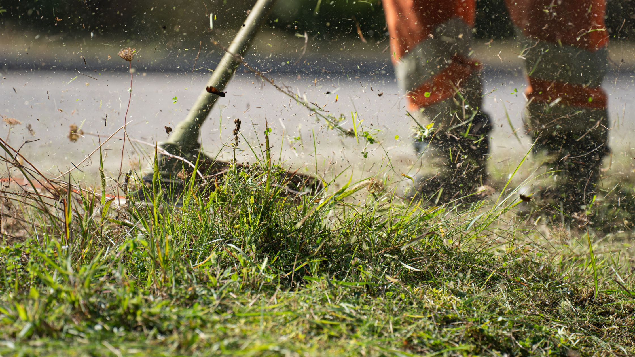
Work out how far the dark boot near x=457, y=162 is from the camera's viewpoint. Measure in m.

1.35 m

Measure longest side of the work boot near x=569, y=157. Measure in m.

0.27 m

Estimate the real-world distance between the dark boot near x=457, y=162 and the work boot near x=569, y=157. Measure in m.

0.28 m

